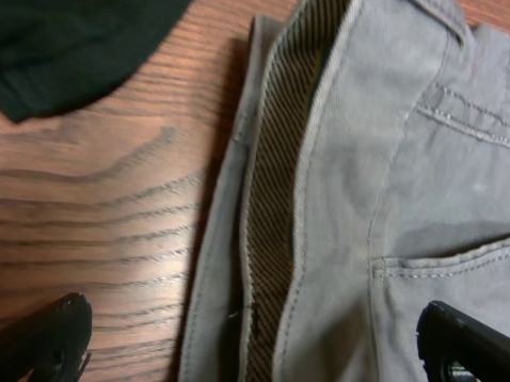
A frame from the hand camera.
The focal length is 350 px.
How far is it from the fingertips to the grey garment at [209, 364], in centimeters? 4.6 centimetres
